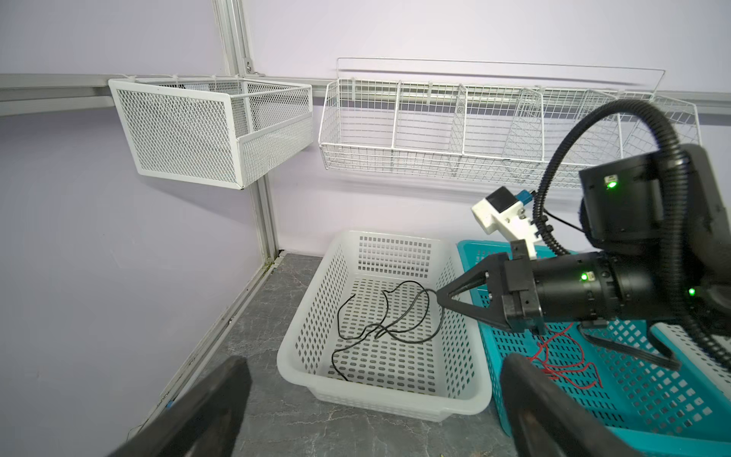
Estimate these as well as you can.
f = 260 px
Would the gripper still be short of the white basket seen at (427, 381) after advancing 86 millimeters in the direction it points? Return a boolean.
true

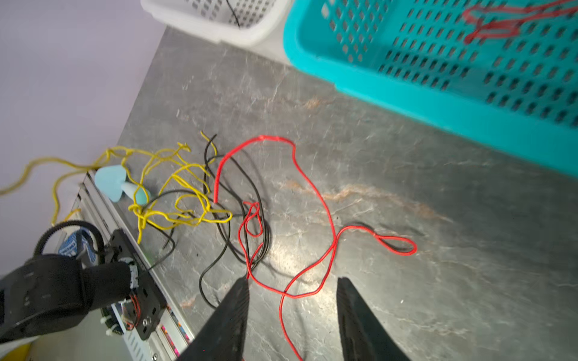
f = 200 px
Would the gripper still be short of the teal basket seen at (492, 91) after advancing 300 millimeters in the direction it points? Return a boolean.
false

